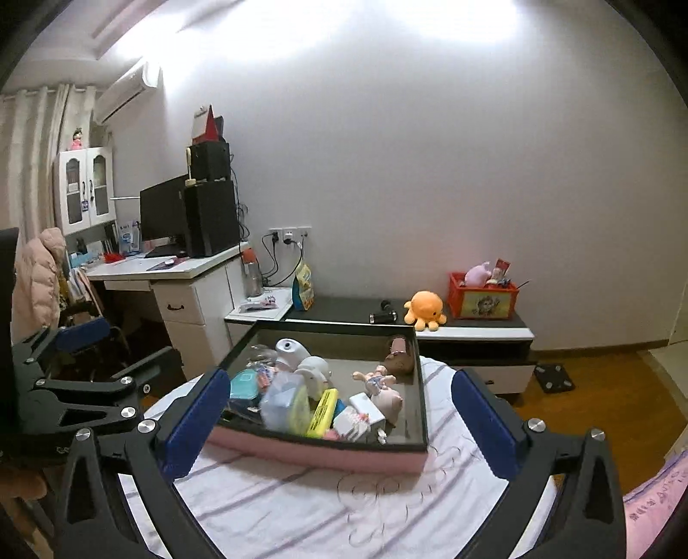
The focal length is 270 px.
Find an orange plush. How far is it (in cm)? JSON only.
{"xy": [424, 307], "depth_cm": 109.1}
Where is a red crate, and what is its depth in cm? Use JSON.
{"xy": [490, 301], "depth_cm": 109.5}
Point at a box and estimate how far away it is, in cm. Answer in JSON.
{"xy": [349, 348], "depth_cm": 44.2}
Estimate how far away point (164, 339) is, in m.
1.814
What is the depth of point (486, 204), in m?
1.131
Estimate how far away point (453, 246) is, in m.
1.250
